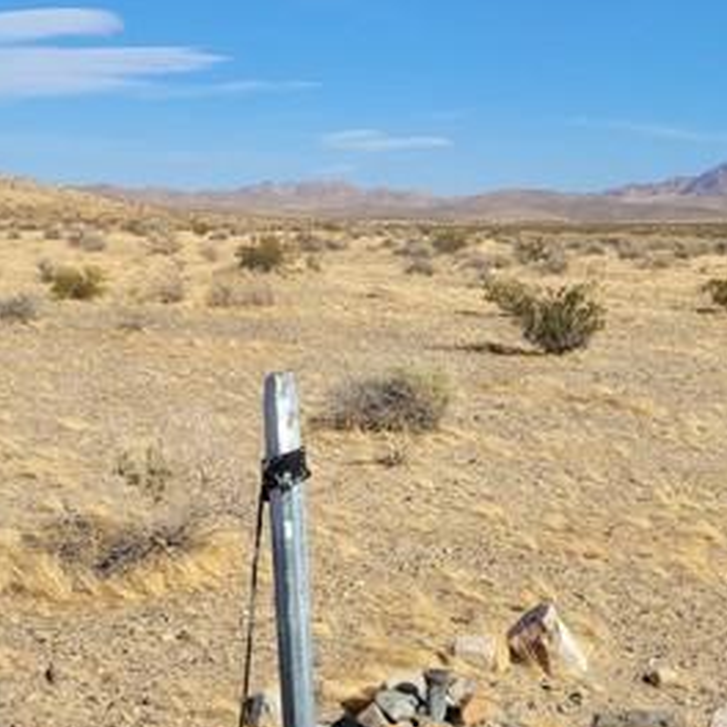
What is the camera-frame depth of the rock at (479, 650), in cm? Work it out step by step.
Edges: (449, 647), (508, 656)
True size across the view ≈ 21.0 cm
Apparent size = √((508 - 449)² + (656 - 647)²) = 60 px
Focal length ≈ 1320 px
Distance = focal length · true size / apparent size = 1320 · 21.0 / 60 = 462.0 cm
